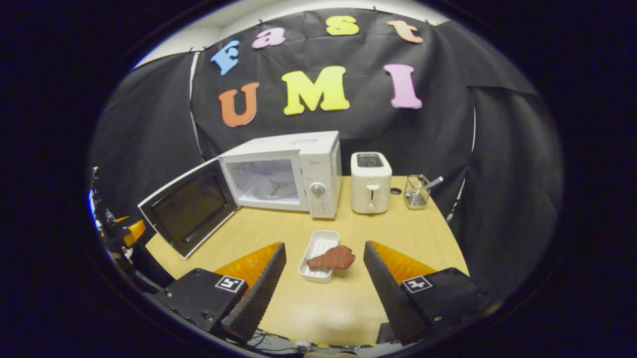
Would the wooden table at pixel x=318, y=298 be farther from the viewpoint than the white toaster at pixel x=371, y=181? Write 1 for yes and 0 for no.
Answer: 0
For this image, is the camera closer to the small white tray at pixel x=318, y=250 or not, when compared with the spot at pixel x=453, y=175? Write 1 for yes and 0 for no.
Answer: 1
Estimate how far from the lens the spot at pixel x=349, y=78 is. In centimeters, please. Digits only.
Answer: 64.7
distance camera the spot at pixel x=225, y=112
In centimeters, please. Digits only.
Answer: 83.3
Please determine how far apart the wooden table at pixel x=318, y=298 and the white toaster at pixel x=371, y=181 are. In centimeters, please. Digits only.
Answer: 37.6
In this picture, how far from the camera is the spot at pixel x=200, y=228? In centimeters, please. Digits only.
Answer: 41.5
